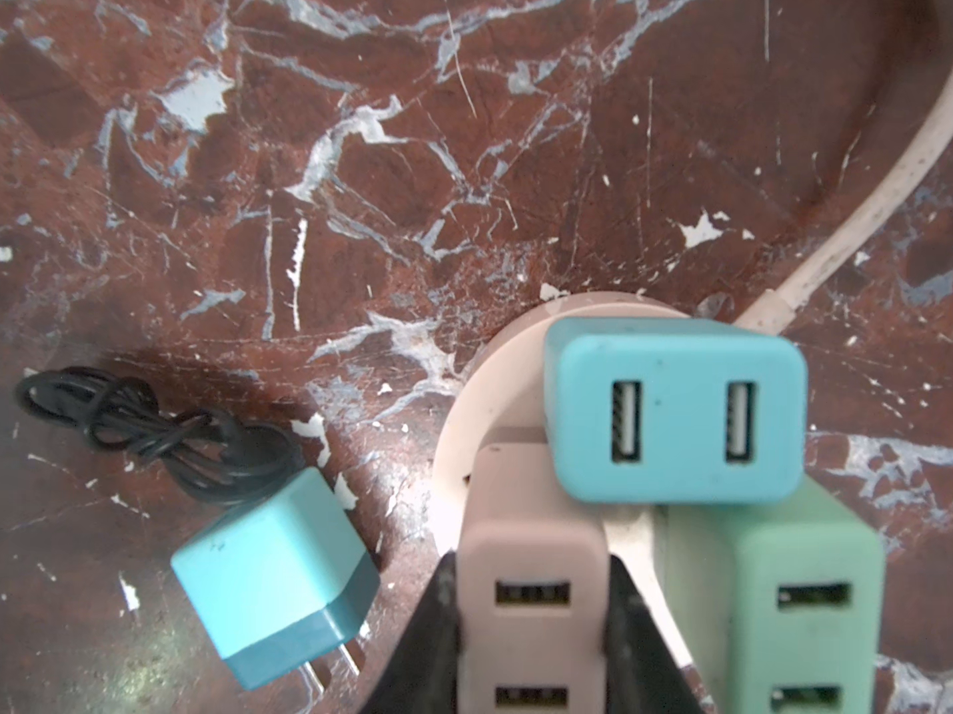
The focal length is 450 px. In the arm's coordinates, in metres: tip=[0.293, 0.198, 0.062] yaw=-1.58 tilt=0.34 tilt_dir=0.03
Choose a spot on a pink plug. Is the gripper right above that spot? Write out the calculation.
Pink plug: pixel (532, 579)
Going straight down, the gripper lands at: (529, 573)
Offset right in the picture ~ 0.001 m
Offset up in the picture ~ 0.009 m
Picture right, in the arm's axes = (cos(yaw), sin(yaw)) = (cos(-1.58), sin(-1.58)) = (-0.009, -1.000)
Picture up, in the arm's axes = (-sin(yaw), cos(yaw)) = (1.000, -0.009)
Move = offset right * picture right + offset up * picture up = 0.001 * (-0.009, -1.000) + 0.009 * (1.000, -0.009) = (0.009, -0.001) m
Target = tip + move = (0.293, 0.198) + (0.009, -0.001) = (0.302, 0.197) m
Length of the move = sqrt(0.009**2 + (-0.001)**2) = 0.009 m
Lined up (within 0.02 m)? 0.009 < 0.02, so yes
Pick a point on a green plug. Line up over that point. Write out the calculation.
Green plug: pixel (802, 593)
Going straight down, the gripper lands at: (529, 573)
Offset right in the picture ~ 0.050 m
Offset up in the picture ~ 0.006 m, ignoring height (the point only appears below the landing spot because of the viewpoint)
Picture right, in the arm's axes = (cos(yaw), sin(yaw)) = (cos(-1.58), sin(-1.58)) = (-0.009, -1.000)
Picture up, in the arm's axes = (-sin(yaw), cos(yaw)) = (1.000, -0.009)
Move = offset right * picture right + offset up * picture up = 0.050 * (-0.009, -1.000) + 0.006 * (1.000, -0.009) = (0.006, -0.050) m
Target = tip + move = (0.293, 0.198) + (0.006, -0.050) = (0.299, 0.148) m
Length of the move = sqrt(0.006**2 + (-0.050)**2) = 0.050 m
Lined up before the move (within 0.02 m)? 0.050 >= 0.02, so no
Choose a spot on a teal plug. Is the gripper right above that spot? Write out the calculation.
Teal plug: pixel (674, 406)
Going straight down, the gripper lands at: (529, 573)
Offset right in the picture ~ 0.027 m
Offset up in the picture ~ 0.037 m
Picture right, in the arm's axes = (cos(yaw), sin(yaw)) = (cos(-1.58), sin(-1.58)) = (-0.009, -1.000)
Picture up, in the arm's axes = (-sin(yaw), cos(yaw)) = (1.000, -0.009)
Move = offset right * picture right + offset up * picture up = 0.027 * (-0.009, -1.000) + 0.037 * (1.000, -0.009) = (0.037, -0.027) m
Target = tip + move = (0.293, 0.198) + (0.037, -0.027) = (0.330, 0.171) m
Length of the move = sqrt(0.037**2 + (-0.027)**2) = 0.046 m
Lined up (within 0.02 m)? 0.046 >= 0.02, so no
